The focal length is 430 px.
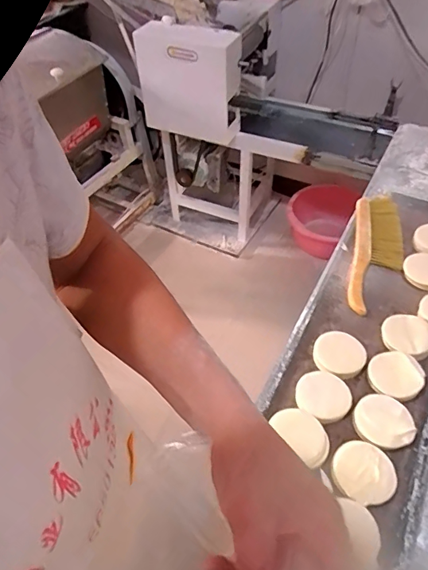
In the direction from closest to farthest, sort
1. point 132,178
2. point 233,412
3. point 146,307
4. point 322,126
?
1. point 233,412
2. point 146,307
3. point 322,126
4. point 132,178

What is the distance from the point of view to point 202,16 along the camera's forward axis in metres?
1.609

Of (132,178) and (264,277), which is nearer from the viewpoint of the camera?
(264,277)

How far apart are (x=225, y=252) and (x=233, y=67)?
873 mm

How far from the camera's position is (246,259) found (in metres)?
2.119

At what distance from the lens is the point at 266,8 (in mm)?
1590

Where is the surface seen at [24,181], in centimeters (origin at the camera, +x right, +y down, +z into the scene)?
(-12.9, -7.1, 29.6)

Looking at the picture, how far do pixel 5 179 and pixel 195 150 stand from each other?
5.793 ft

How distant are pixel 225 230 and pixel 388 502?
165.7 centimetres

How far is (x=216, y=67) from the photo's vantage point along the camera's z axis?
1.462 meters

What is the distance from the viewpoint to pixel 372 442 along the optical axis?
66.6 cm

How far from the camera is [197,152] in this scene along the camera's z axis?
75.66 inches

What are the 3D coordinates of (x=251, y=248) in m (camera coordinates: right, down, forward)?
(0.187, -0.181, 2.159)

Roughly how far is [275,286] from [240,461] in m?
1.655

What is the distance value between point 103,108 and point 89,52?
22.8cm

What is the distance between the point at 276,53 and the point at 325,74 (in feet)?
0.745

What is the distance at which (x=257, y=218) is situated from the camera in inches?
90.92

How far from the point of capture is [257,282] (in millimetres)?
1972

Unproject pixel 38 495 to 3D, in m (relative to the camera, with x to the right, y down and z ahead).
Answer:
(-0.123, 0.147, 0.304)

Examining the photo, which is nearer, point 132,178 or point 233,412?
point 233,412

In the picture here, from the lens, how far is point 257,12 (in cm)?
160.0

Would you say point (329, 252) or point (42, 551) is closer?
point (42, 551)

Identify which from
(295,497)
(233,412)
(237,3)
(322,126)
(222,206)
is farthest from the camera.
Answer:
(222,206)
